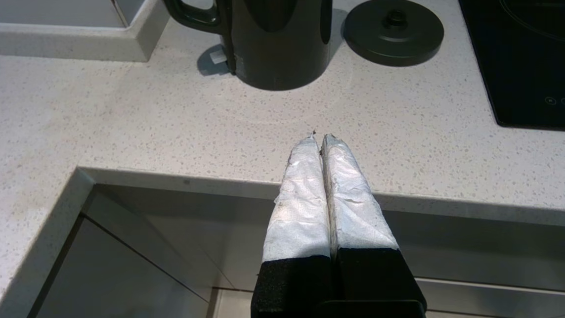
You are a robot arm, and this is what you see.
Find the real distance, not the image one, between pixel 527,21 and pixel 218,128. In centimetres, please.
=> 47.9 centimetres
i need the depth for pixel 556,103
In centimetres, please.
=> Its depth is about 37.3 centimetres.
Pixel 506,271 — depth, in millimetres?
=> It's about 552 millimetres away.
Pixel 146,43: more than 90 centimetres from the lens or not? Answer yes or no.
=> no
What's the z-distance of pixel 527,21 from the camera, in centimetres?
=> 46.6 centimetres or so.
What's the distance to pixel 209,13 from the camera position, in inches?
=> Roughly 14.8 inches from the viewpoint.
